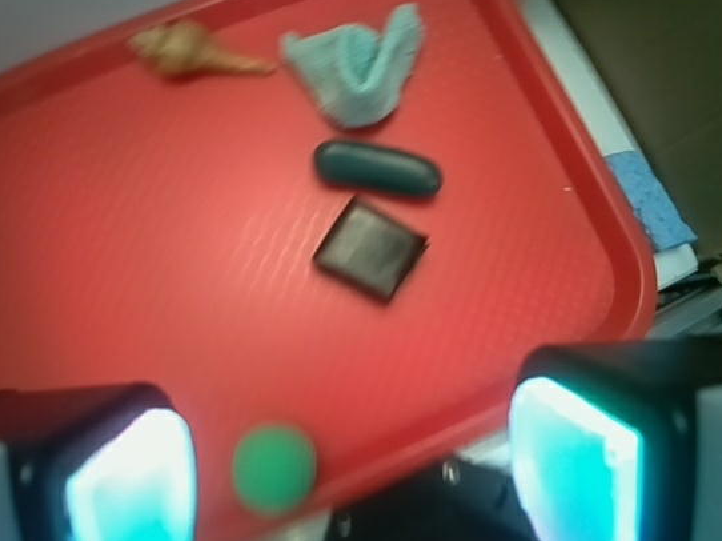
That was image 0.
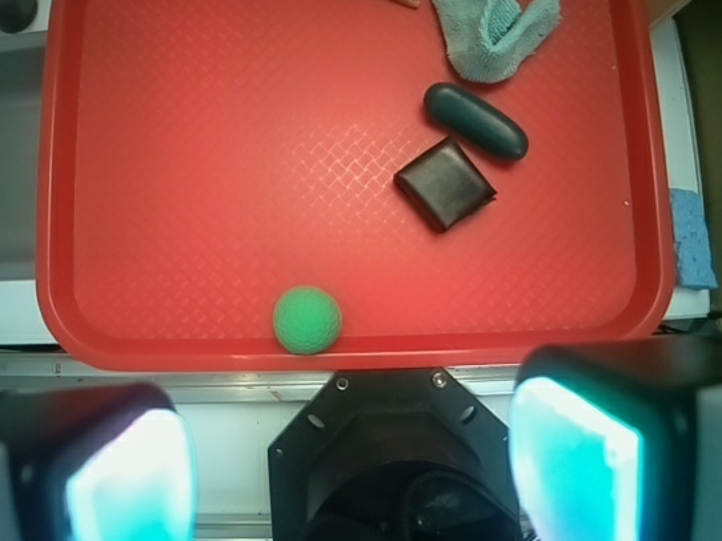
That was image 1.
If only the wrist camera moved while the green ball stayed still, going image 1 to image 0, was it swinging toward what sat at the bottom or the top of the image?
the top

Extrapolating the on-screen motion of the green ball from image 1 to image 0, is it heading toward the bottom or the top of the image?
the bottom

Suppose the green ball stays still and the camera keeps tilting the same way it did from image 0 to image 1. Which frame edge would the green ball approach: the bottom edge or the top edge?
the top edge

